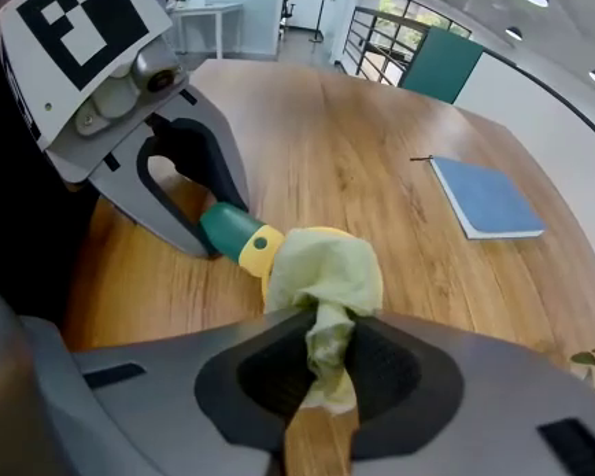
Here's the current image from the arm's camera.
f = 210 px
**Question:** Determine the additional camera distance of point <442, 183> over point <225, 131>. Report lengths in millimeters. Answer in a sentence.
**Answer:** Point <442, 183> is 90 mm farther back.

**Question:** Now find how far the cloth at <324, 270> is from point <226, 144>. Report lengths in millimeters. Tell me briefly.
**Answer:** About 126 mm apart.

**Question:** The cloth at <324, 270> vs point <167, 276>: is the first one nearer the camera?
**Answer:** yes

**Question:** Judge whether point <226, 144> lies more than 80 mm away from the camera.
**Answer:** yes

